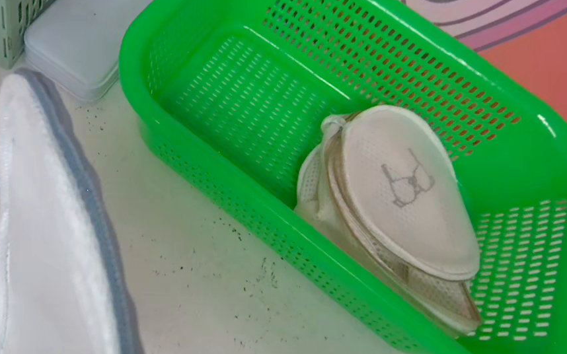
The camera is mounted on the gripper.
Distance of the pouch near (401, 193) from the lens? Round it.

About 18 inches

camera to the spot at (456, 94) distance pls
Round it.

About 20 inches

distance from camera to the perforated basket near (373, 43)? Round it.

About 19 inches

How far are the perforated basket near (373, 43) and the pouch near (401, 193) from each other? Round it.

About 6 inches

